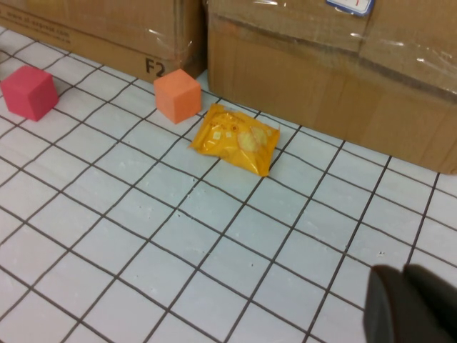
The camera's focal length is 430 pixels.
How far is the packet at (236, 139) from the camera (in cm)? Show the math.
Actual size ≈ 4.8 cm
Edges: (228, 161), (246, 114)
Size in the image = √((246 - 228)² + (161 - 114)²) = 50 px
Distance from the camera = focal length × actual size / size in the image = 430 × 4.8 / 50 = 41.3 cm
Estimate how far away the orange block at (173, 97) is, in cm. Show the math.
Actual size ≈ 5.1 cm
Edges: (157, 106), (200, 85)
Size in the image = √((200 - 157)² + (106 - 85)²) = 48 px
Distance from the camera = focal length × actual size / size in the image = 430 × 5.1 / 48 = 45.7 cm
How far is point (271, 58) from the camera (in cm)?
41.0
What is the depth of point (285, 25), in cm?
37.8
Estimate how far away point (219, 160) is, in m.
0.416
